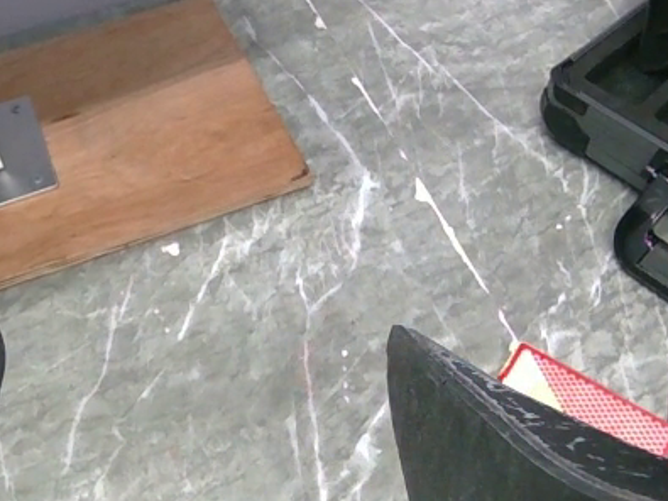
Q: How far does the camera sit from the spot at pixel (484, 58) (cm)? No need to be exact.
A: The camera is 61 cm from the spot at pixel (484, 58).
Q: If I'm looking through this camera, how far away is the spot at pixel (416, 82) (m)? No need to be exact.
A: Estimated at 0.59 m.
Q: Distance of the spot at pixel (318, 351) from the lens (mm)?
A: Somewhere near 452 mm.
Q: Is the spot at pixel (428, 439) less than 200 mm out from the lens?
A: yes
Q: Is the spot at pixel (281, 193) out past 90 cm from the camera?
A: no
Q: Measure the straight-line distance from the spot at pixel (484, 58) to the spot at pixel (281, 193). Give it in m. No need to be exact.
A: My estimate is 0.21 m.
